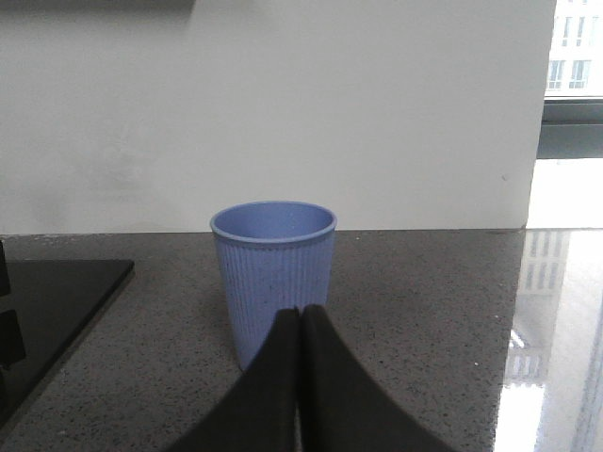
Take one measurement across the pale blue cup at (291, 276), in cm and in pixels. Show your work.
Physical size: about 6.7 cm
Endpoints: (225, 290), (330, 269)
Size in pixels = sqrt((330 - 225)^2 + (290 - 269)^2) = 107 px
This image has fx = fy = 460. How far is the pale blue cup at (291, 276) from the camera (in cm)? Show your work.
Distance from the camera = focal length * physical size / size in pixels = 460 * 6.7 / 107 = 28.8 cm
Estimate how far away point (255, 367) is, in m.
0.078
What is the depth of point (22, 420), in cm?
27.6
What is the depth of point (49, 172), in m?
0.559
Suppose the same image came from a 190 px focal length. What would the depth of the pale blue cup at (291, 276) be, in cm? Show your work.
Distance from the camera = focal length * physical size / size in pixels = 190 * 6.7 / 107 = 11.9 cm
